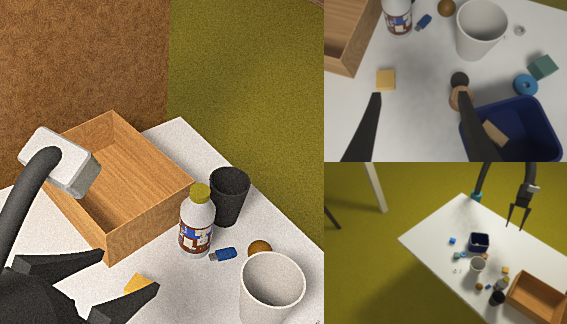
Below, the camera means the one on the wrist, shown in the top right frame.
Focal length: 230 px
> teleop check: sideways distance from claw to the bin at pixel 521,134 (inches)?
7.1 inches to the right
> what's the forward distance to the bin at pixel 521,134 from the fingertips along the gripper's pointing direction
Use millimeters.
147 millimeters
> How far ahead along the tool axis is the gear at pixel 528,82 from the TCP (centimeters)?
21.3 centimeters
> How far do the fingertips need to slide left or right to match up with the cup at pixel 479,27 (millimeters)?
122 millimeters to the right
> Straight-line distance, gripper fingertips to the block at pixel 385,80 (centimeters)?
25.2 centimeters
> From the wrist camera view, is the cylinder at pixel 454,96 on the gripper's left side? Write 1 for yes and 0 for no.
0
